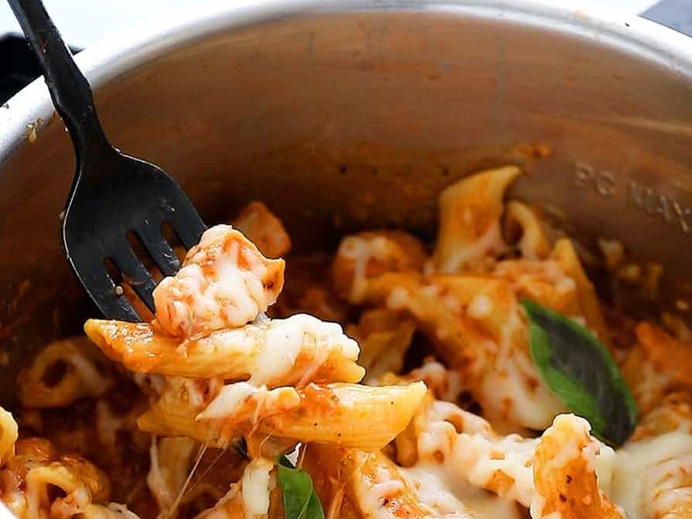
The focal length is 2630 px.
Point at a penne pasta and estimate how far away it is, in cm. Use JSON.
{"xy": [288, 414], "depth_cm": 50.0}
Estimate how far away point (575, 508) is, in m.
0.51
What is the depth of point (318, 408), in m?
0.50
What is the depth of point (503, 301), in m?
0.57
